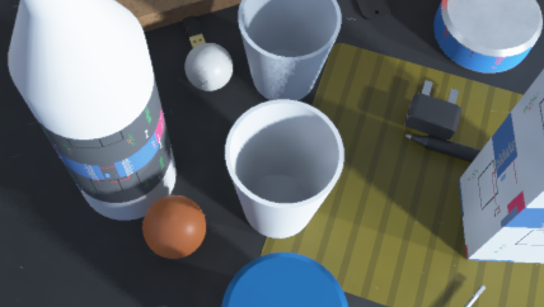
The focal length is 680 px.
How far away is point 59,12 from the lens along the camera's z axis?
31.6cm

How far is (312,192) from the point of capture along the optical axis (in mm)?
524

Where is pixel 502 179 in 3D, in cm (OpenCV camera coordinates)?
(15.0, 1.7, 45.4)

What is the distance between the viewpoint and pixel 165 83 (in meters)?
0.579

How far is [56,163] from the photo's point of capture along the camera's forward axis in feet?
1.791

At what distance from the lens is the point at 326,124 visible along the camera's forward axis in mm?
456

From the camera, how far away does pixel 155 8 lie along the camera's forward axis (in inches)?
22.90

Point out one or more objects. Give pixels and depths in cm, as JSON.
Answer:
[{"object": "bottle", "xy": [79, 57], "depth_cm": 33.8}, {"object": "cup", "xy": [287, 32], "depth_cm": 57.3}, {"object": "ball", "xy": [209, 66], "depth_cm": 54.4}]

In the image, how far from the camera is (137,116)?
1.309ft

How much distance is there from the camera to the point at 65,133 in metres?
0.387
